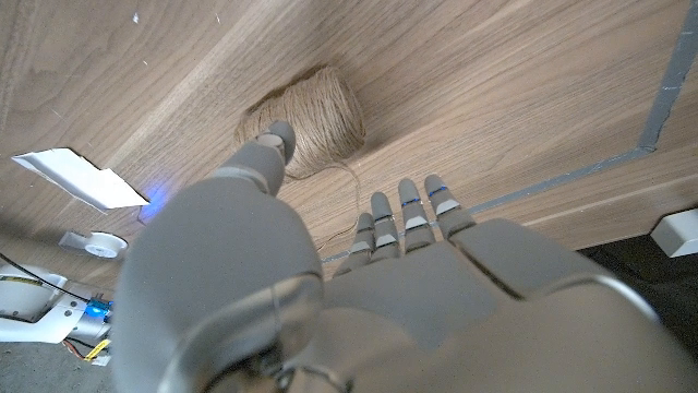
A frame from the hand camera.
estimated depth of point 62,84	0.221 meters
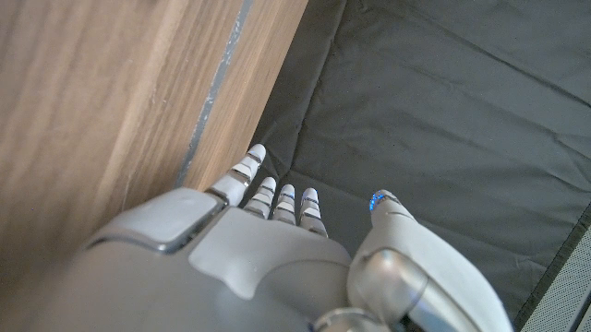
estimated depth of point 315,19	0.435 meters
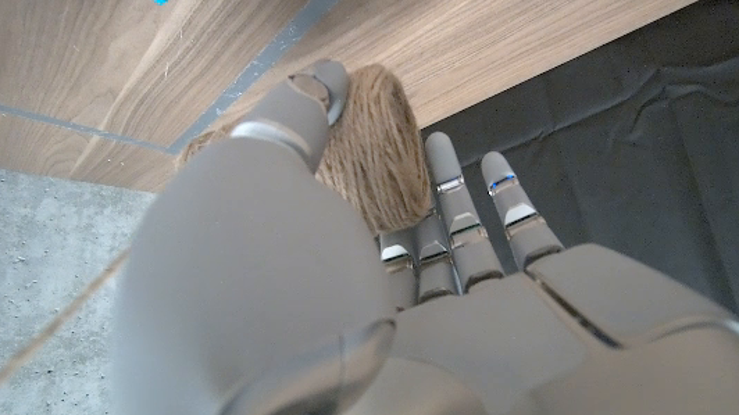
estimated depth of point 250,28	0.320 meters
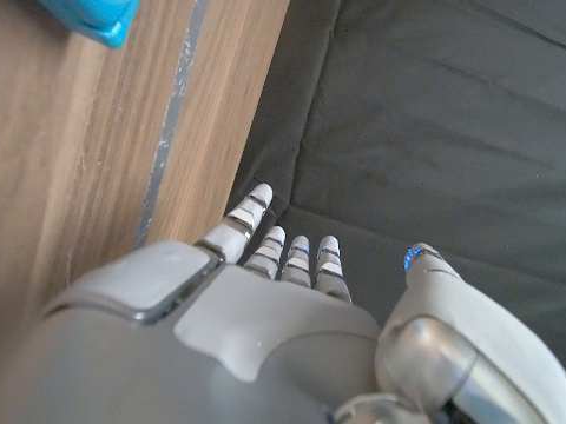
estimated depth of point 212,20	0.225 meters
